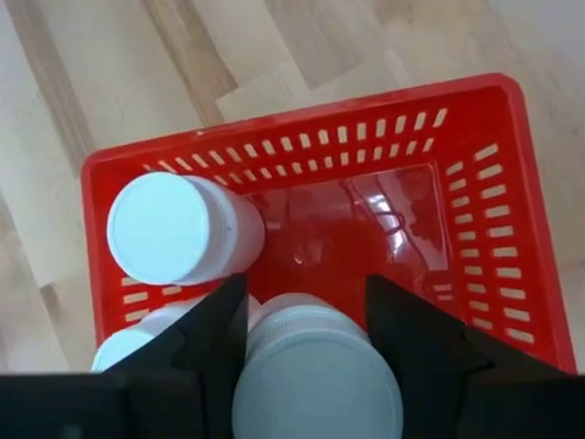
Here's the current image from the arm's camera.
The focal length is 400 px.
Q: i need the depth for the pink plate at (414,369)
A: This photo doesn't show any pink plate.
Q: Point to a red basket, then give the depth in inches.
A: (488,232), 5.9 inches
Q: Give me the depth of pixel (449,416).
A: Roughly 2.7 inches.
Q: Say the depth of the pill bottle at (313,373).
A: It's about 2.9 inches away.
